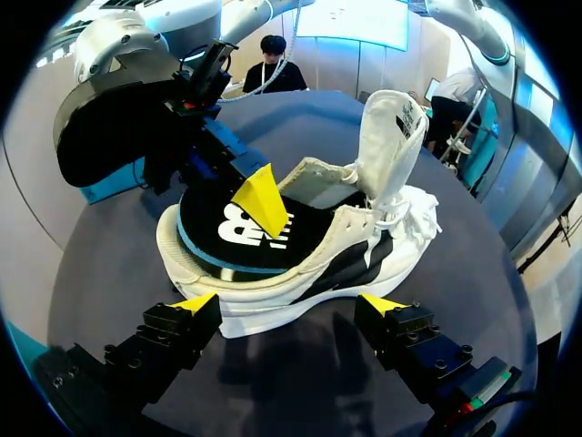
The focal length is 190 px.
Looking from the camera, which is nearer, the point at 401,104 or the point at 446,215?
the point at 401,104

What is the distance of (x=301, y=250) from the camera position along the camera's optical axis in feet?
0.375

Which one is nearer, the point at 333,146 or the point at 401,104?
the point at 401,104

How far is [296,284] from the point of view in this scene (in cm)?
10.7

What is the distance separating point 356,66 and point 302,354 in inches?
90.62

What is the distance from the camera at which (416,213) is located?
0.464ft

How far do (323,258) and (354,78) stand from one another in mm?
2245

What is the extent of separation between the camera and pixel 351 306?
0.172 meters

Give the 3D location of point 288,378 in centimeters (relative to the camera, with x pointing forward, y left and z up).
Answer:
(13.0, 0.0, -13.7)

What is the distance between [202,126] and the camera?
10.0cm

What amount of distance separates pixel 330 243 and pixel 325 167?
0.059 metres

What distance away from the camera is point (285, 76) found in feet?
4.263

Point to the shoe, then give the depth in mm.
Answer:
(309, 274), 108 mm

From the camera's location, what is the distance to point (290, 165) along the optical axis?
334 millimetres

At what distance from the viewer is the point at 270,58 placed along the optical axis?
1.123 meters

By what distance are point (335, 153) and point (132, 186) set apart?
0.458m

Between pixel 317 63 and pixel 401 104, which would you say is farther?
pixel 317 63

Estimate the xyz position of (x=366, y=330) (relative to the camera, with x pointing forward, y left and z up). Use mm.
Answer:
(88, -42, -59)
